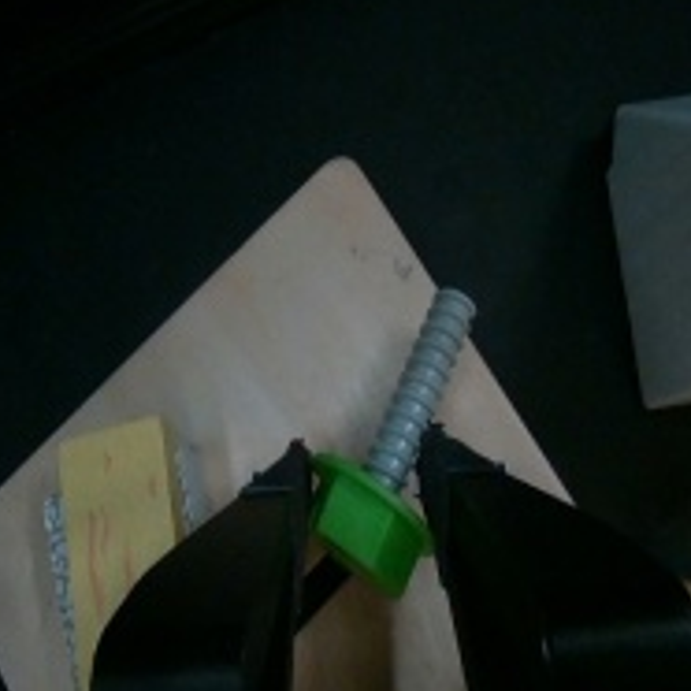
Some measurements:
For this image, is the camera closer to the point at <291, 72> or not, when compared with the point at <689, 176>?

no

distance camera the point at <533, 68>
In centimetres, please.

approx. 30.9 centimetres

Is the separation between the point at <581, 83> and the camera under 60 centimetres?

yes

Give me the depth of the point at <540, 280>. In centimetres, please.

approx. 29.2 centimetres

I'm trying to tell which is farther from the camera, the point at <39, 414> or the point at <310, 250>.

the point at <39, 414>

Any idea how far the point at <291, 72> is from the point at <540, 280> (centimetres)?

approx. 15.4 centimetres

